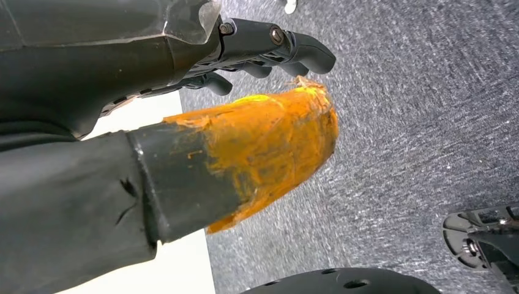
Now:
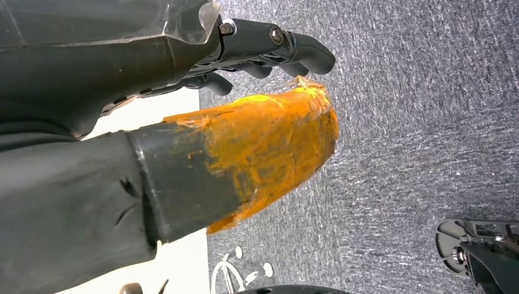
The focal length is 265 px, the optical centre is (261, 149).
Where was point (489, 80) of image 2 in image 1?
[453, 76]
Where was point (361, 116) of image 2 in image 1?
[346, 131]
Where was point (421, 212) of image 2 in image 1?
[424, 212]
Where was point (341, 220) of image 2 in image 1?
[347, 237]
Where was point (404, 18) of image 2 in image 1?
[365, 36]
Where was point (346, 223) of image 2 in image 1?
[353, 239]
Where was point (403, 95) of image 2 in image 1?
[380, 103]
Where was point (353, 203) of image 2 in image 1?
[356, 217]
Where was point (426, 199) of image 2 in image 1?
[425, 198]
